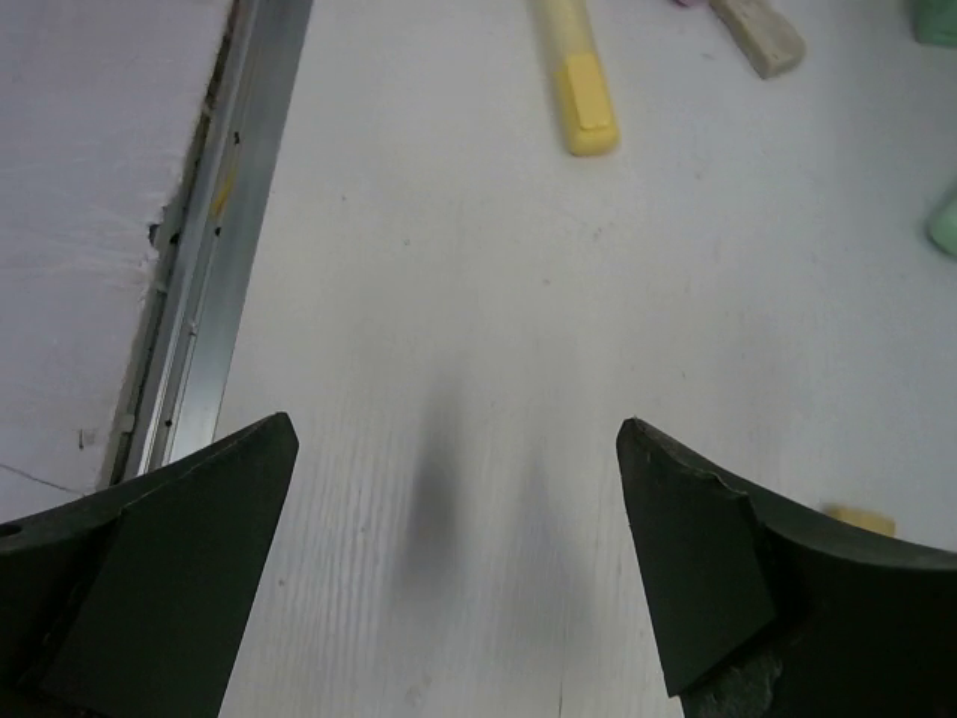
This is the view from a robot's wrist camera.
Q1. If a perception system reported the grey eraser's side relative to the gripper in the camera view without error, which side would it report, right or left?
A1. right

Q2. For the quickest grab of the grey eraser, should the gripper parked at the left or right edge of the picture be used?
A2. right

